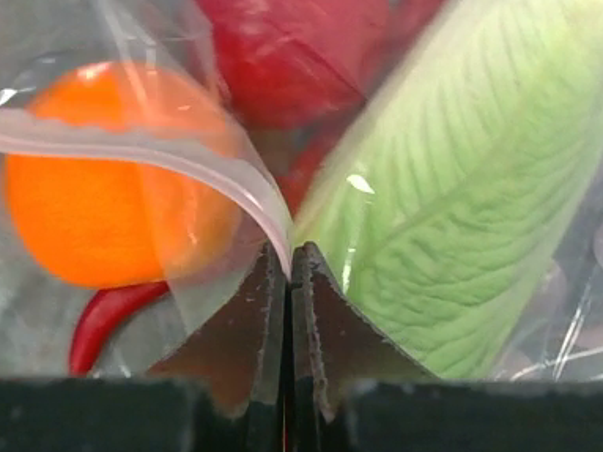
Measure the spot at pixel 597,90 to the spot at pixel 345,374, straight line. I need it in cm.
18.0cm.
Measure the spot at pixel 356,73 to the spot at pixel 79,13, straight line. I need it in cm.
11.7cm.
Measure the spot at pixel 554,37 to the spot at pixel 436,356, straight line. I need it in cm.
10.7cm.
closer one? the spot at pixel 345,374 / the spot at pixel 554,37
The spot at pixel 345,374.
